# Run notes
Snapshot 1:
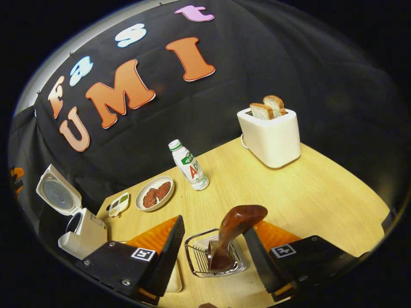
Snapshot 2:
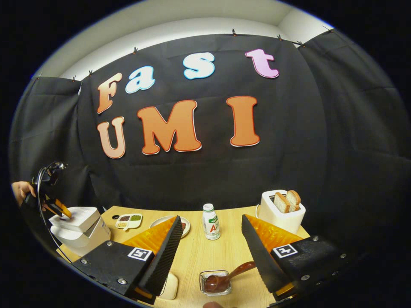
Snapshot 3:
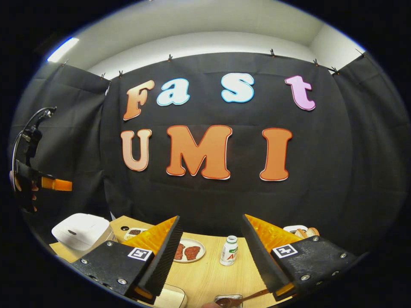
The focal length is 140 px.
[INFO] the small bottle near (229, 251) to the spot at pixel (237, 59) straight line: 1.012 meters
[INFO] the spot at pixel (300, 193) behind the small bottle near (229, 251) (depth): 0.130 meters
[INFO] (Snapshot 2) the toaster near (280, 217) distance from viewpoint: 0.311 meters
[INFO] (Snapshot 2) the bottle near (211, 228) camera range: 0.445 meters
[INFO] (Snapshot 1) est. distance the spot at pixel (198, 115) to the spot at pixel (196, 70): 0.175 meters
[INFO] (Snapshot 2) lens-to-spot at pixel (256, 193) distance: 0.618 meters
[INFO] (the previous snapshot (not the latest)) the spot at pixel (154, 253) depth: 0.064 meters
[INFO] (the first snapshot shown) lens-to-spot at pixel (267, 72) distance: 0.366 meters
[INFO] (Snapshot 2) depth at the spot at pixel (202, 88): 0.562 meters
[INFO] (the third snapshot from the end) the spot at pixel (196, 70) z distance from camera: 0.357 meters
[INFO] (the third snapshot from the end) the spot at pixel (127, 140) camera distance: 0.451 meters
